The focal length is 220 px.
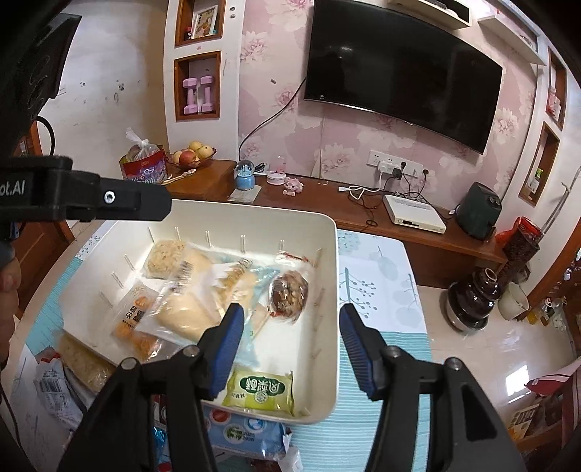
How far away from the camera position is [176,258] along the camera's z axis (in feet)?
0.958

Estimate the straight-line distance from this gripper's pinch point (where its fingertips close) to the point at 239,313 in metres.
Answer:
0.034

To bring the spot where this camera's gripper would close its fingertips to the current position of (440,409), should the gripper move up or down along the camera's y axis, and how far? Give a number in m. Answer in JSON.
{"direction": "down", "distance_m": 0.019}

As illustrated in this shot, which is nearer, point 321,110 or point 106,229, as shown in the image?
point 106,229

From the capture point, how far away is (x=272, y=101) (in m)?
0.982

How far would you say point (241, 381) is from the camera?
0.190 meters

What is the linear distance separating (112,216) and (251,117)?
1.222m

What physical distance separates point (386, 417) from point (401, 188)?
1.364 metres

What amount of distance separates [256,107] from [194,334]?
1188 millimetres

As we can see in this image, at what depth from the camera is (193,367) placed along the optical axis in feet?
0.215

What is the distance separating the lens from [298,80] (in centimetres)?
88.3

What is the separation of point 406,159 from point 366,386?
1.310 m

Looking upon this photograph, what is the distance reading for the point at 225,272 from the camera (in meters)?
0.240

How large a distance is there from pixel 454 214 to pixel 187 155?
1.620 m

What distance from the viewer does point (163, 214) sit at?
9.8 cm

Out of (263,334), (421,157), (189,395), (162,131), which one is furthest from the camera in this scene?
(162,131)

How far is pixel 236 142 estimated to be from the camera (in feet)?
3.546

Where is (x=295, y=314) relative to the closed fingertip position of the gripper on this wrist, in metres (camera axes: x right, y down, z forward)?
(0.004, 0.041, 0.131)

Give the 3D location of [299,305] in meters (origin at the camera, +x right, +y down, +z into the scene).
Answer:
(0.010, 0.067, 0.261)

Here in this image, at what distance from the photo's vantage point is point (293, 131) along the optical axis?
1085 mm

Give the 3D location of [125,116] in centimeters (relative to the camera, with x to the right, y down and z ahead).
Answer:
(-166.7, -134.1, 145.1)

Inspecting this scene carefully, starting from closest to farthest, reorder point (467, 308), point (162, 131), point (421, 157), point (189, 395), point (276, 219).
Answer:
point (189, 395), point (276, 219), point (467, 308), point (421, 157), point (162, 131)

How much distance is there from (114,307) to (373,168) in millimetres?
1287

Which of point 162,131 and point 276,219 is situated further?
point 162,131

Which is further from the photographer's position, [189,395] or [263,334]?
[263,334]

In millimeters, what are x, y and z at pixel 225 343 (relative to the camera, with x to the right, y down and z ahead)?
(-28, 39, 85)

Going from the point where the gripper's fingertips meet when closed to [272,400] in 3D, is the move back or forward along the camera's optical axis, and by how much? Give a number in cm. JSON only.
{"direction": "forward", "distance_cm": 5.0}
